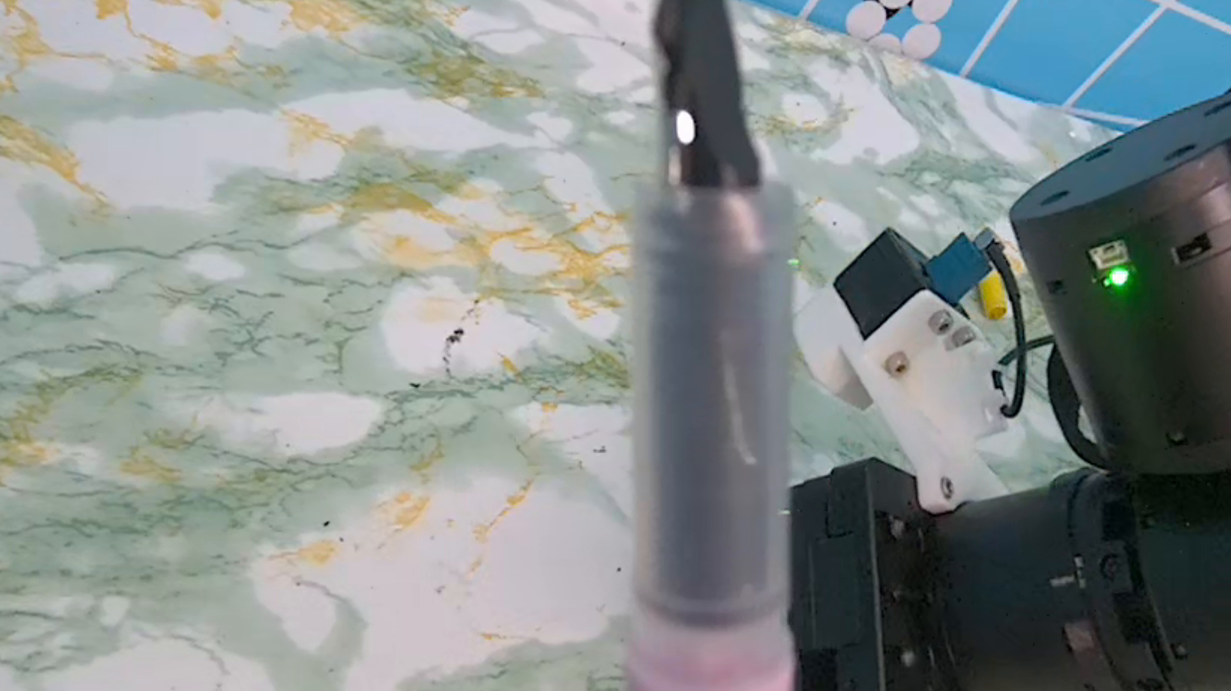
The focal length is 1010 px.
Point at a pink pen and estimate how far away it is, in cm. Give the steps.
Location: (709, 670)
Edges: (630, 661), (792, 662)
Span in pixels = √((792 − 630)² + (662 − 661)²) = 162 px
Actual span ≈ 1.1 cm
Distance = focal length × actual span ÷ span in pixels = 1010 × 1.1 ÷ 162 = 6.9 cm
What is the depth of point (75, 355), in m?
0.320
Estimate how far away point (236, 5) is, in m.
0.417
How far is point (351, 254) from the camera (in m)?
0.380
